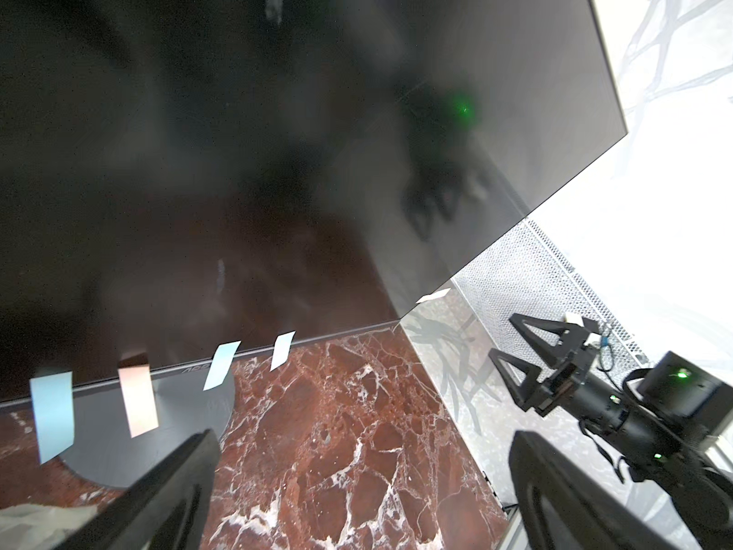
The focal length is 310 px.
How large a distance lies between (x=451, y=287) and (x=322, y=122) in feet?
2.31

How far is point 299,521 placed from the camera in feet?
1.39

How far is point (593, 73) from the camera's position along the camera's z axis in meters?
0.20

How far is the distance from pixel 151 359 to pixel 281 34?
0.788 ft

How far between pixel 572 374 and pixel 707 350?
12.69 inches

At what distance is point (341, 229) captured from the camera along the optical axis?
0.701ft

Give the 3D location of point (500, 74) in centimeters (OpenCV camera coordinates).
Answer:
(7.1, -10.0, 16.4)

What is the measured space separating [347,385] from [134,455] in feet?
1.12

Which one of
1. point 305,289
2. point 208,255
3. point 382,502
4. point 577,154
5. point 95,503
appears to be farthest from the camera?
point 382,502

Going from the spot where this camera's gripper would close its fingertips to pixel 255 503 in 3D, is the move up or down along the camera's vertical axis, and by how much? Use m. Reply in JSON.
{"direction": "down", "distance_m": 0.231}

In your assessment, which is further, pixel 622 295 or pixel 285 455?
pixel 622 295

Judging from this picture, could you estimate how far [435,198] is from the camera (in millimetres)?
240

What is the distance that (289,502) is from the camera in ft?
1.41

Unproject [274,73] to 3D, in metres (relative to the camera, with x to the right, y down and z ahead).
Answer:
(-0.033, -0.068, 0.110)

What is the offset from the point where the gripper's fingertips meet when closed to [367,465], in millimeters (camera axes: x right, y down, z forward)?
(2, 255, 434)

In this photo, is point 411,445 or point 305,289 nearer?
point 305,289

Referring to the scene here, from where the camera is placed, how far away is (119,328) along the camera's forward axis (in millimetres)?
190

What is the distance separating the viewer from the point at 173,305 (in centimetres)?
19.6

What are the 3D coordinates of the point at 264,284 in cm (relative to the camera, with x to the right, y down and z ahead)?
(-7.5, 0.6, 22.6)

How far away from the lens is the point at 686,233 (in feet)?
1.66

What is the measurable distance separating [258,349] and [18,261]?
22.1cm

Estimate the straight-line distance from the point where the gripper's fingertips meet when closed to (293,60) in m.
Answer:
0.12

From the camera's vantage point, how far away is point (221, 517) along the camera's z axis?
37.6cm

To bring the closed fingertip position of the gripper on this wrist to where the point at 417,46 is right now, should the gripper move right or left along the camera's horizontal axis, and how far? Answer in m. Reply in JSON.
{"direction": "right", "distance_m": 0.022}

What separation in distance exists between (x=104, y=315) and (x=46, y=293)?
0.108 ft

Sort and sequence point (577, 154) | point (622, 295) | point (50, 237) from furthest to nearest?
1. point (622, 295)
2. point (577, 154)
3. point (50, 237)

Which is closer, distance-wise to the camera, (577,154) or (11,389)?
(11,389)
